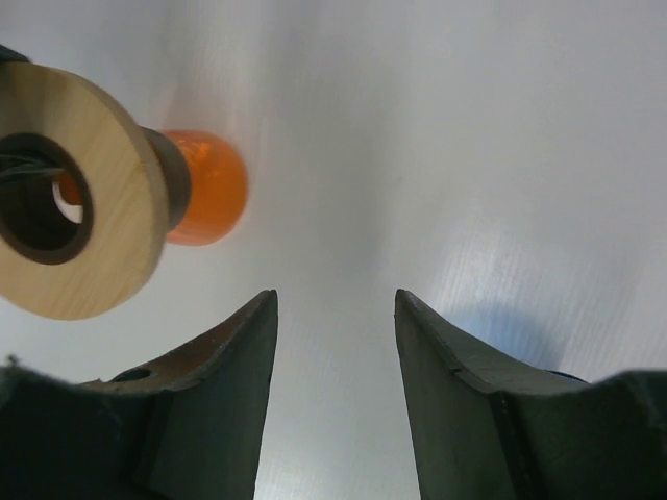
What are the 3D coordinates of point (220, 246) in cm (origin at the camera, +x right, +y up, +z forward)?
(-9.5, 0.5, 32.8)

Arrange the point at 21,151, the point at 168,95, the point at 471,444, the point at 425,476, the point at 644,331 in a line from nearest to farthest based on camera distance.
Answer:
the point at 471,444 < the point at 425,476 < the point at 21,151 < the point at 644,331 < the point at 168,95

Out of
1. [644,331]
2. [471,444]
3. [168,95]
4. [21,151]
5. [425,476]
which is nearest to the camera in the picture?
[471,444]

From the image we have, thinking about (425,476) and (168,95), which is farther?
(168,95)

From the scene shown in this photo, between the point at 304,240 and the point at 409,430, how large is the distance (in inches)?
6.76

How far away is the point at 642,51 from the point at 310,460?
38.7 centimetres

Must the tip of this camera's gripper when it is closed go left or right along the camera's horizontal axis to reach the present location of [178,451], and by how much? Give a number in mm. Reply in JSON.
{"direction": "left", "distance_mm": 23}

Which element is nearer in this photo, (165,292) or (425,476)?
(425,476)

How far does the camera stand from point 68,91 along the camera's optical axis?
0.18 meters

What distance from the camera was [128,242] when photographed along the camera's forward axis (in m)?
0.19

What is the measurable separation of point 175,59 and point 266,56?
74 mm

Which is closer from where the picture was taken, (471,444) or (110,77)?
(471,444)

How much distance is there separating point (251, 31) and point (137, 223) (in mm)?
196

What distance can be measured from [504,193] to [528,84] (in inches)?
2.99

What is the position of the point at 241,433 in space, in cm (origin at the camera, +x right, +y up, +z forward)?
(-2.3, -4.2, 9.4)

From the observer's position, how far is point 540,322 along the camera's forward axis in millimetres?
296

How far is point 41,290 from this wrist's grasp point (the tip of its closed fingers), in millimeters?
153

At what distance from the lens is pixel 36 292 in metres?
0.20

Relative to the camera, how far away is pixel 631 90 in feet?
0.89

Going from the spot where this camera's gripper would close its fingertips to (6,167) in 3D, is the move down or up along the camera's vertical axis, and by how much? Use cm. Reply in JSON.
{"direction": "up", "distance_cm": 5.3}

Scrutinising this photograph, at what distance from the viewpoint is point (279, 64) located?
305 mm

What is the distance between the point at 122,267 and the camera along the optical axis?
0.19 m

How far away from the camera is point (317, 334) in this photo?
1.061 feet

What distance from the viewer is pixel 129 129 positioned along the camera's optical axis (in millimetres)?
185

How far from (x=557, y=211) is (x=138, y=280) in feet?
0.89

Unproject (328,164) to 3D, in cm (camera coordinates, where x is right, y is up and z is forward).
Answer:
(-0.7, 6.7, 30.7)

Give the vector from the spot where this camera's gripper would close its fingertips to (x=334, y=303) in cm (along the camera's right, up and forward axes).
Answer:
(-0.2, -2.3, 16.9)
